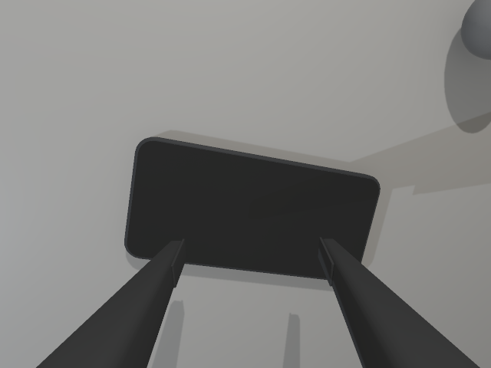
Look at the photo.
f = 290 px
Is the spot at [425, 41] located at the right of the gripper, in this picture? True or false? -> True
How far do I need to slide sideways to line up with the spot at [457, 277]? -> Right by 15.0 cm
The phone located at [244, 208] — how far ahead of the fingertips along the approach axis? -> Around 3.1 cm
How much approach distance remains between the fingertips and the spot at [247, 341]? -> Around 2.7 cm
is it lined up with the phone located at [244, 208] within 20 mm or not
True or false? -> True
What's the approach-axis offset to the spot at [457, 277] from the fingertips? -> Around 5.2 cm
